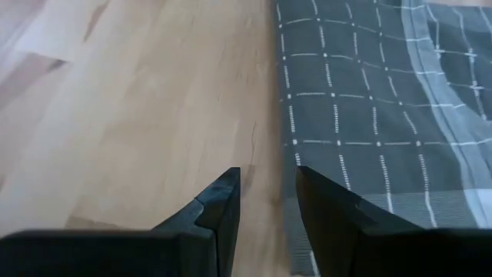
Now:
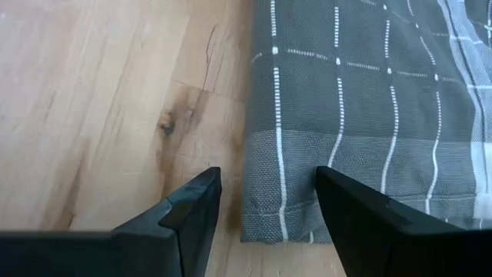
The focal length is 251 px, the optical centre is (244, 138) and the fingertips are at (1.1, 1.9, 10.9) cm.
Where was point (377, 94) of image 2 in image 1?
[369, 162]
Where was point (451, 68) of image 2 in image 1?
[434, 133]
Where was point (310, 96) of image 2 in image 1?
[321, 170]
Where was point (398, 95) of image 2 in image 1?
[387, 161]
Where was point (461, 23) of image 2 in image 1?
[442, 92]
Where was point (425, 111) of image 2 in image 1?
[411, 171]
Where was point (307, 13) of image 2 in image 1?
[314, 114]
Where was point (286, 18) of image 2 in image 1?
[300, 117]
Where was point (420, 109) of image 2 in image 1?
[406, 170]
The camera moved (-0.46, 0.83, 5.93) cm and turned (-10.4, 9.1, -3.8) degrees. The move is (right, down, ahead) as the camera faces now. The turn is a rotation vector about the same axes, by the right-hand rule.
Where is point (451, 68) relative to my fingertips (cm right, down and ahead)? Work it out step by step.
In image 1: (434, 133)
Lens distortion: small
Without the rotation = (434, 133) rotated by (10.4, -9.1, 3.8) degrees = (381, 100)
Shift in x = 381 − 451 = -70 px
Pixels from centre = 381 − 244 = 137 px
Depth = (focal length × move right − pixels from centre × move ahead) ÷ shift = (251 × (-0.46) − 137 × 5.93) ÷ (-70) = (-115.46 − 812.41) ÷ (-70) = -927.87 ÷ (-70) = 13.3 cm
Right of the camera ≈ 11.2 cm
Down from the camera ≈ -3.7 cm
From the fingertips = (right, down, depth) − fingertips = (11.2, -3.7, 13.3) − (1.1, 1.9, 10.9) = (10.1, -5.6, 2.4) cm
Is that point where the fingertips would close? no
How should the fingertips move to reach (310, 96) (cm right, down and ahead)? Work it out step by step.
In image 1: (321, 170)
Lens distortion: small
Without the rotation = (321, 170) rotated by (10.4, -9.1, 3.8) degrees = (278, 127)
Shift in x = 278 − 310 = -32 px
Pixels from centre = 278 − 244 = 34 px
Depth = (focal length × move right − pixels from centre × move ahead) ÷ shift = (251 × (-0.46) − 34 × 5.93) ÷ (-32) = (-115.46 − 201.62) ÷ (-32) = -317.08 ÷ (-32) = 9.9 cm
Right of the camera = (x − centre x) × depth ÷ focal length = (310 − 244) × 9.9 ÷ 251 = 2.6 cm
Down from the camera = (y − centre y) × depth ÷ focal length = (96 − 138) × 9.9 ÷ 251 = -1.7 cm
From the fingertips = (right, down, depth) − fingertips = (2.6, -1.7, 9.9) − (1.1, 1.9, 10.9) = (1.5, -3.6, -1.0) cm
Is that point where the fingertips would close? no
